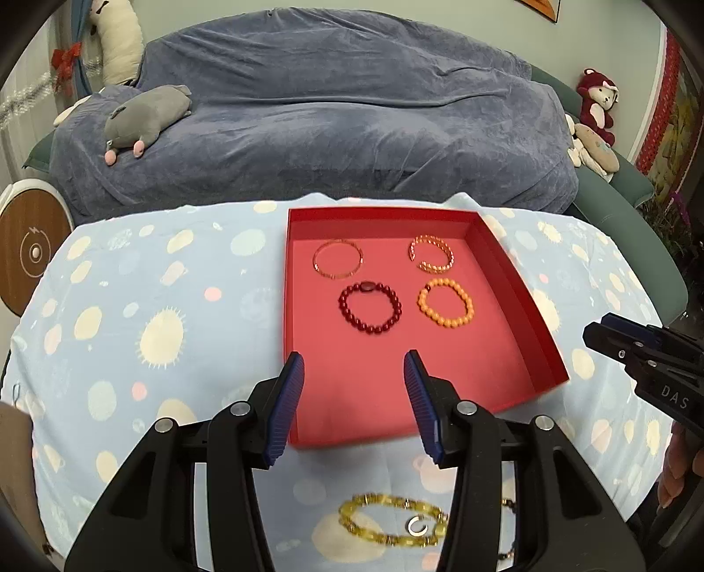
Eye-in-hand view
Does the point at [347, 268] or the point at [430, 352] sit farther from the camera?
Answer: That would be the point at [347, 268].
Taking the point at [154, 337] as the closer one, how much farther is the point at [572, 297]? (in millimeters)
Answer: Something like 95 mm.
What is the distance between the camera and the red tray seen at [519, 282]? (in millimeters)
Answer: It's about 253 mm away.
